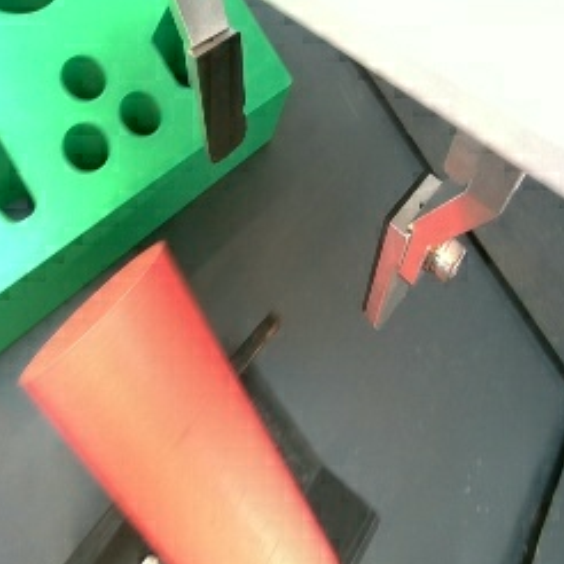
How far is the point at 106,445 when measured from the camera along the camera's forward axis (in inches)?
4.32

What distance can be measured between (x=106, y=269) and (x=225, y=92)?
122 mm

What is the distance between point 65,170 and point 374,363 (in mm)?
212

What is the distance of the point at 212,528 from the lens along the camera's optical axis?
0.127 m

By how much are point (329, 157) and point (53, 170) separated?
7.62 inches

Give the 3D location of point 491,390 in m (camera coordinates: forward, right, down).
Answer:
(0.288, 0.169, 0.066)

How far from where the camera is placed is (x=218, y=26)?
0.131 meters

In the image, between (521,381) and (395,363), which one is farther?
(521,381)

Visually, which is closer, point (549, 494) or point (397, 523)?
point (397, 523)

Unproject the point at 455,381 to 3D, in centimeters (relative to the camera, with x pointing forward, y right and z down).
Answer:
(27.9, 13.5, 5.8)

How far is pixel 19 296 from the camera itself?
6.53 inches

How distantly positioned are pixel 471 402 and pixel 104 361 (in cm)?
27.2

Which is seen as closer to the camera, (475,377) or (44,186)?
(44,186)

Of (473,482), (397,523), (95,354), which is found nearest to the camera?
(95,354)

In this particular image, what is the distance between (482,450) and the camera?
0.273 meters

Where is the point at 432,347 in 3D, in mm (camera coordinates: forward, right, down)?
(280, 117, 38)

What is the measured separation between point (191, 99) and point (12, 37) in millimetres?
90

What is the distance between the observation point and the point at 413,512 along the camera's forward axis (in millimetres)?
244

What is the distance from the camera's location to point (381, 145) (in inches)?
12.22

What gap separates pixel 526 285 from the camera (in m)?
0.308

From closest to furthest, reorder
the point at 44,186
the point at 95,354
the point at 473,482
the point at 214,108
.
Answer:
1. the point at 95,354
2. the point at 214,108
3. the point at 44,186
4. the point at 473,482

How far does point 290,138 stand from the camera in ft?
0.923

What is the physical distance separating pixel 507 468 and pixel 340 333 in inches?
6.17
